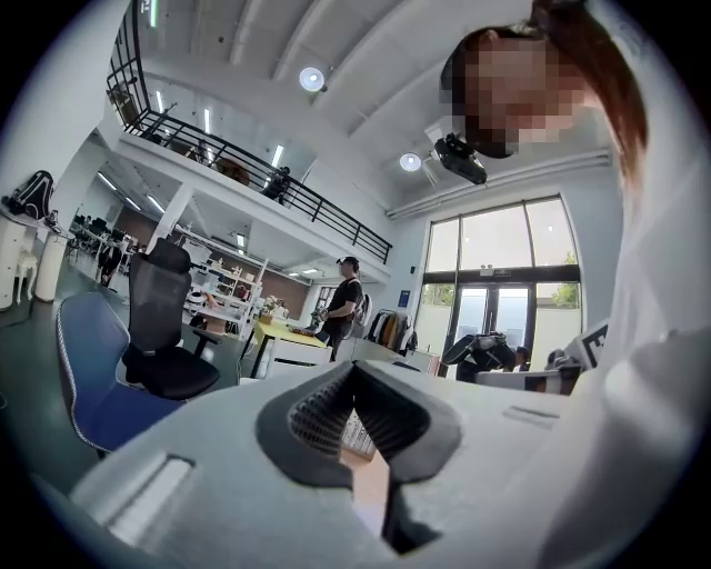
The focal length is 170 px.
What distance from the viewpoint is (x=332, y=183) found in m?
4.354

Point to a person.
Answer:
(342, 295)

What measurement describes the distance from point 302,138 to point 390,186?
3.191m

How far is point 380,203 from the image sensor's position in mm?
5261

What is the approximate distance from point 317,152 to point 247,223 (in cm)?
270.5

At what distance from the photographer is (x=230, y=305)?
108.49 inches

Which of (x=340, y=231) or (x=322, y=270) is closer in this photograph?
(x=340, y=231)

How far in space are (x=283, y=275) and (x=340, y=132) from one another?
19.397ft

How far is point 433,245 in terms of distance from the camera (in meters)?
4.495

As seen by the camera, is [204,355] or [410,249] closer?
[204,355]

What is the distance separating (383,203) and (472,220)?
110.71 inches

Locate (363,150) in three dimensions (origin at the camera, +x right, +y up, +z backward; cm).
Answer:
(30.2, 398.2, -440.7)

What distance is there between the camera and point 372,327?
4.138 metres

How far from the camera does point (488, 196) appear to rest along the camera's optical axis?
3.227 meters

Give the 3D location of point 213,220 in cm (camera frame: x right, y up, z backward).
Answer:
(-412.2, 174.9, -394.3)

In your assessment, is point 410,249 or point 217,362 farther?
point 410,249

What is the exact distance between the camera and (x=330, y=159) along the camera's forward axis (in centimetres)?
416.5

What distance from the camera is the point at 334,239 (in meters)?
3.874
